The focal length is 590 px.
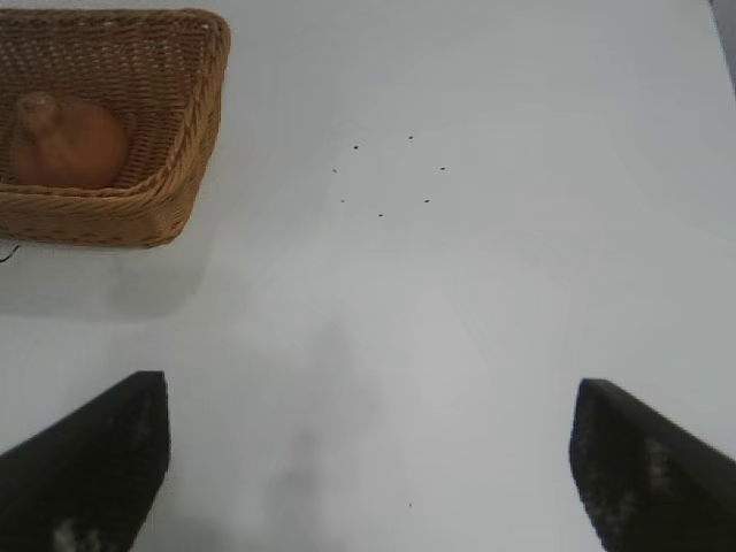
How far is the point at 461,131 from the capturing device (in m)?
0.49

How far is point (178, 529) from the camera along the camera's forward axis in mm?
325

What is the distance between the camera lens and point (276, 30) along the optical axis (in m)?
0.57

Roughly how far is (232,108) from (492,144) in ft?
0.73

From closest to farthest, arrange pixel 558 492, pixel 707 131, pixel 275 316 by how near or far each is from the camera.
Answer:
pixel 558 492, pixel 275 316, pixel 707 131

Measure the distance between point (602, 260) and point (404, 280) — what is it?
0.461 feet

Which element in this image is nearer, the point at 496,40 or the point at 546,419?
the point at 546,419

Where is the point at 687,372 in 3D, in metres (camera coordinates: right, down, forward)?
(0.196, 0.068, 0.372)

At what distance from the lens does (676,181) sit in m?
0.46

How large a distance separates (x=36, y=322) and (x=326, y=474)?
224mm

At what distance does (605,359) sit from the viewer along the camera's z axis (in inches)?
14.87

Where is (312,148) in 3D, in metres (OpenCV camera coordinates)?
(-0.049, -0.094, 0.484)

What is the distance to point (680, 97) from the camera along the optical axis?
1.664 feet

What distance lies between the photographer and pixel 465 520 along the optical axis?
32.6 cm

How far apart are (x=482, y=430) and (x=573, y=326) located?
96 millimetres

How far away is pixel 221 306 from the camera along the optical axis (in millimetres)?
405

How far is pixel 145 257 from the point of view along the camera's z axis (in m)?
0.43

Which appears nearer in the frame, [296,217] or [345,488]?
[345,488]

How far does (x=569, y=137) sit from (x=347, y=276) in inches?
8.74

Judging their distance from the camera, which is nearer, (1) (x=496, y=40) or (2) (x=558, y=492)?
(2) (x=558, y=492)

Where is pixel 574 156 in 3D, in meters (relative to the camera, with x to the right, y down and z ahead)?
(0.162, -0.085, 0.474)

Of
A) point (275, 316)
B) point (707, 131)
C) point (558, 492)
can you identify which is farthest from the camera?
point (707, 131)

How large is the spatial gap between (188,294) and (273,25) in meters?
0.30
